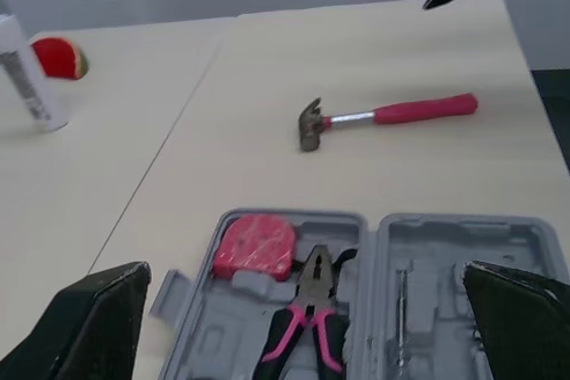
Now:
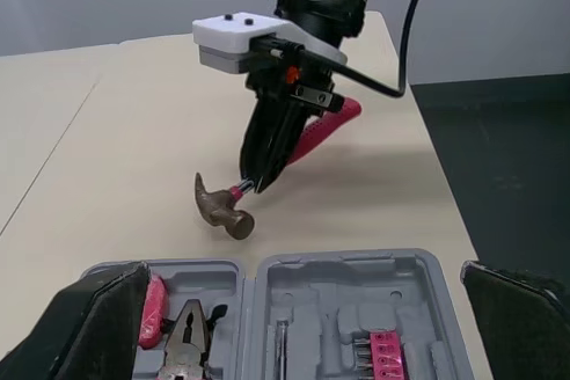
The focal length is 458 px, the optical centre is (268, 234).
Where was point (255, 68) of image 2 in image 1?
moved
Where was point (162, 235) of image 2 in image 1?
[287, 190]
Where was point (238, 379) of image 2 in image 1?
[363, 312]
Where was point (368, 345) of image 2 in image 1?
hidden
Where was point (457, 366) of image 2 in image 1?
hidden
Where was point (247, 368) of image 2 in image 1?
[371, 305]
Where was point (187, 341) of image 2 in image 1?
[317, 277]
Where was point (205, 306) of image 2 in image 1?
[331, 252]
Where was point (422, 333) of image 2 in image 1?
hidden
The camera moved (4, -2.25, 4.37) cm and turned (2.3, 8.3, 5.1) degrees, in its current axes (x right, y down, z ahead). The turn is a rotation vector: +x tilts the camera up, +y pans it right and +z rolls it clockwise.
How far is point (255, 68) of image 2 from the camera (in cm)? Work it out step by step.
In image 1: it moved, so can't triangulate
Depth by eye ≈ 28.0 cm
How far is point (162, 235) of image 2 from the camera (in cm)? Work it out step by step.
In image 1: (287, 190)
Lens distortion: small
Without the rotation = (287, 190) rotated by (-2.3, -8.3, -5.1) degrees = (217, 210)
Parallax in x = 217 - 162 = 55 px
Pixels from centre = 217 - 268 = -51 px
Depth = (focal length * move right - pixels from centre * move ahead) / parallax = (458 * 4 - (-51) * 4.37) / 55 = (1832 - (-222.87)) / 55 = 2054.87 / 55 = 37.4 cm
